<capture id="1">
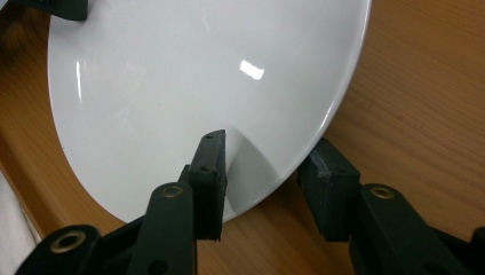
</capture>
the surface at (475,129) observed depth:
109 millimetres
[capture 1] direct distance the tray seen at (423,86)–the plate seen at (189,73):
114 millimetres
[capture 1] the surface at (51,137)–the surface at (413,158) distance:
228 millimetres
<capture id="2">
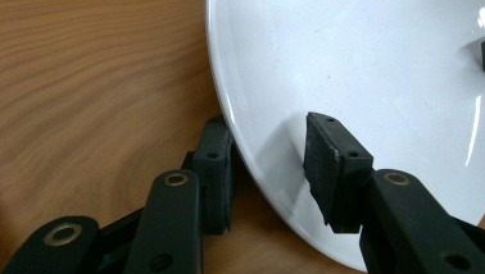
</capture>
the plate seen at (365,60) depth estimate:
139 millimetres
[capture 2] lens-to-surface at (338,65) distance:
129 millimetres
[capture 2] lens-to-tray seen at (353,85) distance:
133 millimetres
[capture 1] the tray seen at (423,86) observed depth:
118 millimetres
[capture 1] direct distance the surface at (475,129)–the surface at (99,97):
205 millimetres
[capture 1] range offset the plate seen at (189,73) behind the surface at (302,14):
38 millimetres
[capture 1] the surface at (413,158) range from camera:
113 millimetres
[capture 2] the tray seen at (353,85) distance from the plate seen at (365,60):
17 millimetres
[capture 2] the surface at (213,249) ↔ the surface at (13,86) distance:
92 millimetres
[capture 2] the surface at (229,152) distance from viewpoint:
86 millimetres
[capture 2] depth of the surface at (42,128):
98 millimetres
